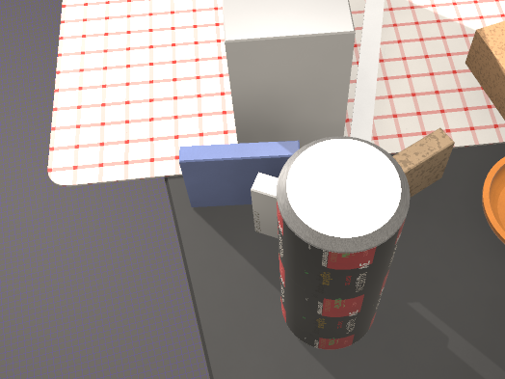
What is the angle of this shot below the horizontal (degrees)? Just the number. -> 60
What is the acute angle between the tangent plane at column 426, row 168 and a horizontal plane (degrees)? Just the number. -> 90
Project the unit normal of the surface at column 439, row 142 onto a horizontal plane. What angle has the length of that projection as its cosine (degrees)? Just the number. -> 89
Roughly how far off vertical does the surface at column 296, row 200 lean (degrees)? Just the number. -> 90
